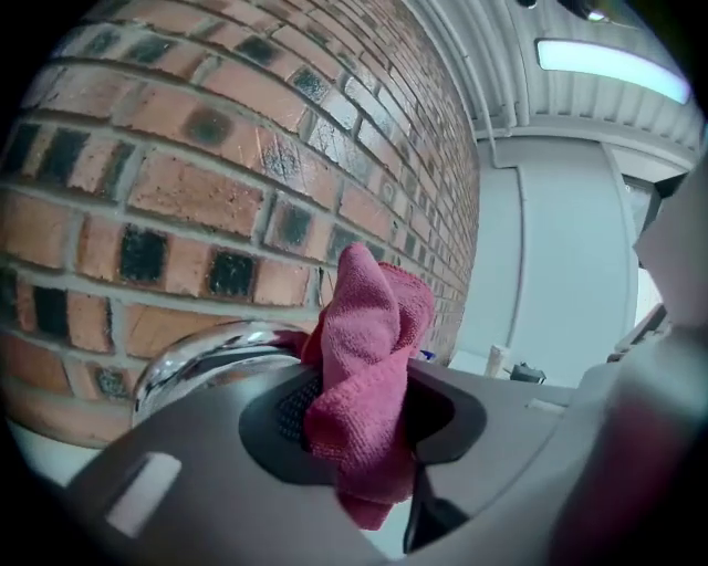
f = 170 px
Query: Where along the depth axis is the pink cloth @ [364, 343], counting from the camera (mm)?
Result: 84 millimetres
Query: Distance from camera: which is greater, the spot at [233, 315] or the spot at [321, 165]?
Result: The spot at [321, 165]
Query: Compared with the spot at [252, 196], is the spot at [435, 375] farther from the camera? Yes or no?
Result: No
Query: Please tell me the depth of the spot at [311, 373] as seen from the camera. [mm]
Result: 84 millimetres
